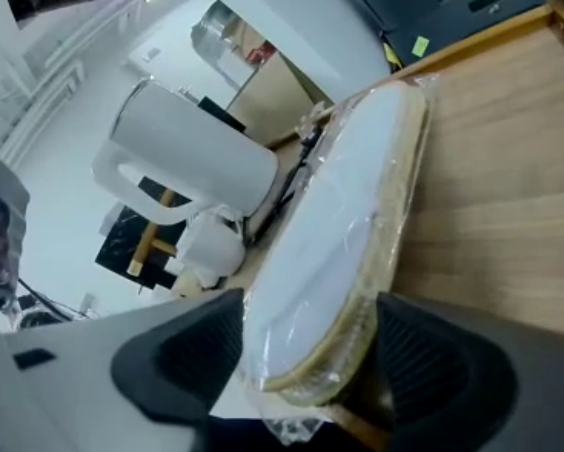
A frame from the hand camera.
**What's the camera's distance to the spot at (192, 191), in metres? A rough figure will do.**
The depth is 0.36 m.

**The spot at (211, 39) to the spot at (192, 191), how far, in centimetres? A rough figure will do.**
Close to 164 cm.

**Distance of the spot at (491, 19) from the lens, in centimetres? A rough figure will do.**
Roughly 28 cm from the viewpoint.

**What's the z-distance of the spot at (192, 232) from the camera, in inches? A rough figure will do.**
About 13 in from the camera.

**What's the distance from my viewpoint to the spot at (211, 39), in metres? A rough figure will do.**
1.33 m or so.

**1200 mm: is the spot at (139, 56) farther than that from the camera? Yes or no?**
yes

